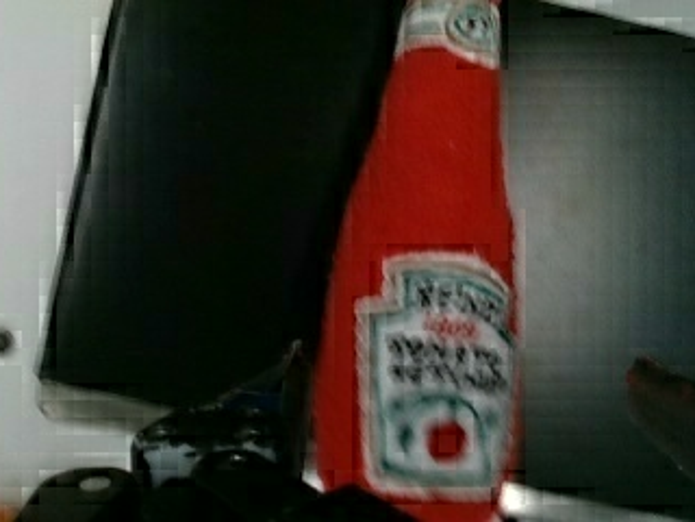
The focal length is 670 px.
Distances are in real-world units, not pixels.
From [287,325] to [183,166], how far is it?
0.300ft

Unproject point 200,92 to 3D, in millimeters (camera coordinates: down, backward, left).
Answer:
(-81, -322, 70)

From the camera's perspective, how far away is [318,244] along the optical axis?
0.322m

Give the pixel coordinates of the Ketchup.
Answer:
(435,283)

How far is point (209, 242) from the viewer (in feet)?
1.056

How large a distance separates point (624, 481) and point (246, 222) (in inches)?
9.09

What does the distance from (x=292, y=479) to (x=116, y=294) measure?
0.813 ft

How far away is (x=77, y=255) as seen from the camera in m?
0.323

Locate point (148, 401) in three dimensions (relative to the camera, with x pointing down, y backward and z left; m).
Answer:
(0.067, -0.322, 0.095)

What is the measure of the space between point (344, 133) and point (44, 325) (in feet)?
0.563

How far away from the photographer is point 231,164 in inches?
12.66

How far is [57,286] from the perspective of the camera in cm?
32.3

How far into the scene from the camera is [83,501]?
89 mm

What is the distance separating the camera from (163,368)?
0.322m

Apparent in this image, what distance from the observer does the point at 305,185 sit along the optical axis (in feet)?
1.055
